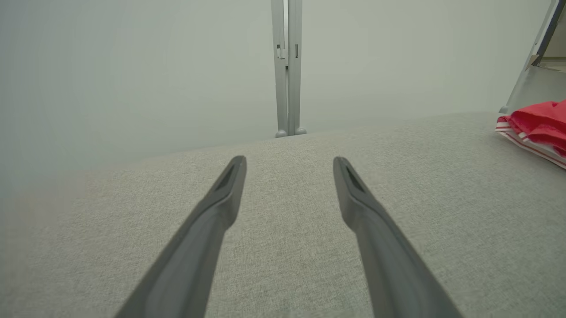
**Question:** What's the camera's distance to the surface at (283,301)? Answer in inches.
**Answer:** 6.5 in

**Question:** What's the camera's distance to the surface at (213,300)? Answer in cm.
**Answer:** 16.7 cm

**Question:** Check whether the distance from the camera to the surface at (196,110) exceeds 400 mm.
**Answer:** Yes

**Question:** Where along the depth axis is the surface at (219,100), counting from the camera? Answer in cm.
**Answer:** 63.0 cm

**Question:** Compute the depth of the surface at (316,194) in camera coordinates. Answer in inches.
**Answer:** 10.3 in

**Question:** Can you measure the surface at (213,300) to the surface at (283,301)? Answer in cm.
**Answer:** 5.6 cm

